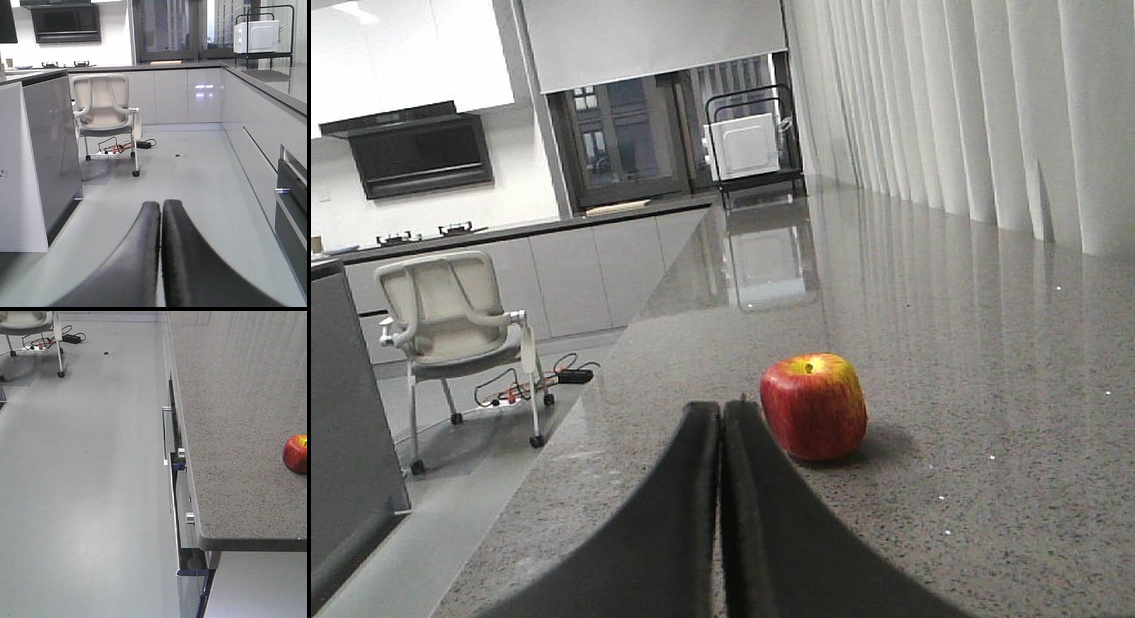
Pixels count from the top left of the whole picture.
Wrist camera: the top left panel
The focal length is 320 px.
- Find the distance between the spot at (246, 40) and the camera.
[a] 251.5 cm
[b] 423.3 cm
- [a]
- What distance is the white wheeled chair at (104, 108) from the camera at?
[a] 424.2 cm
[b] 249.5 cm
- [b]
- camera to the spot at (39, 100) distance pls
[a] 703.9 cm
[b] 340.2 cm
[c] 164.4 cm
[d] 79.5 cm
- [c]
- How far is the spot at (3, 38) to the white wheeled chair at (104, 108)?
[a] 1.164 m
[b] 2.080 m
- [a]
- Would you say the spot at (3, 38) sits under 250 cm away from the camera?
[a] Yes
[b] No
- [a]
